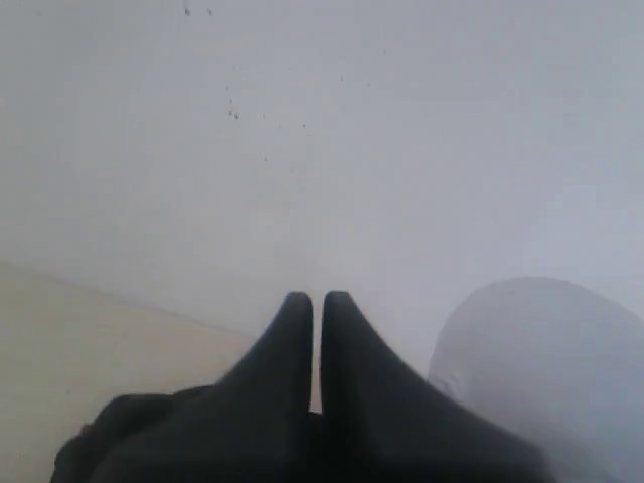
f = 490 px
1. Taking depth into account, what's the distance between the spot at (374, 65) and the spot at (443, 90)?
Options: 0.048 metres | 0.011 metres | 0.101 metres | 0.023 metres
0.101 metres
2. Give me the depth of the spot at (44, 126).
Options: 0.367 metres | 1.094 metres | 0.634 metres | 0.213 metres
0.634 metres
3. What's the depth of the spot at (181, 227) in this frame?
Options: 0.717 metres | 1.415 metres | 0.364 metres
0.717 metres
